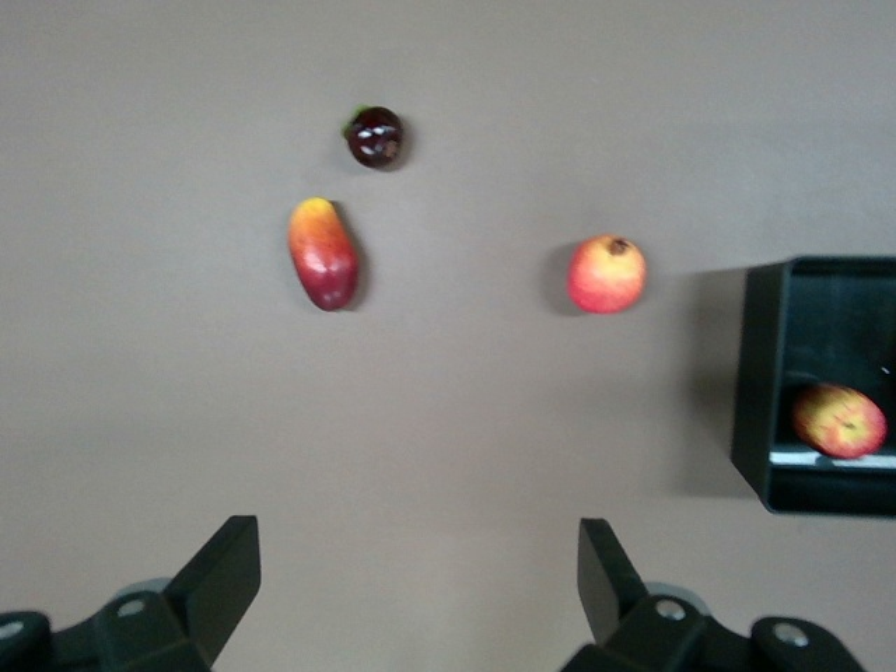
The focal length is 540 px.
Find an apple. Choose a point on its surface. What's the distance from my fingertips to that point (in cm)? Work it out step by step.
Where the fingertips would meet: at (418, 547), depth ≈ 16.4 cm
Apple: at (608, 266), depth ≈ 51.9 cm
Forward = object depth - fingertip depth = 51.9 - 16.4 = 35.5 cm
Right of the fingertips ≈ 16.0 cm
Down from the fingertips ≈ -13.4 cm
Straight-line distance = √(forward² + right² + down²) = √(35.5² + 16.0² + (-13.4)²) = 41.2 cm
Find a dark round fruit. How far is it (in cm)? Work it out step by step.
Pixel: (374, 133)
Opposite edges: (357, 160), (393, 114)
Size in the image = √((393 - 357)² + (160 - 114)²) = 58 px
True size ≈ 6.0 cm
Depth = focal length × true size / size in the image = 540 × 6.0 / 58 = 55.9 cm
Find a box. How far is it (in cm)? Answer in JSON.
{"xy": [819, 314], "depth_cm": 57.3}
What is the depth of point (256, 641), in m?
0.696
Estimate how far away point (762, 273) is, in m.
0.533
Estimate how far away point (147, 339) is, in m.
0.654
